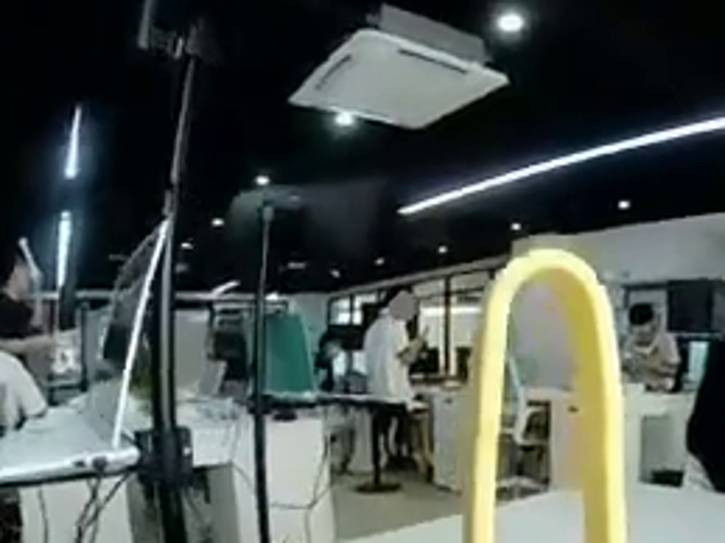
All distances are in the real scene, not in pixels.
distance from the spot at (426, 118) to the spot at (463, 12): 0.8 m
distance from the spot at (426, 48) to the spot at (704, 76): 1.8 m
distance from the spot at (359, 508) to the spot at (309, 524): 2.0 m
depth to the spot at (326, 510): 1.9 m
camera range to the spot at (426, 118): 3.6 m
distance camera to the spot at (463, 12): 3.0 m
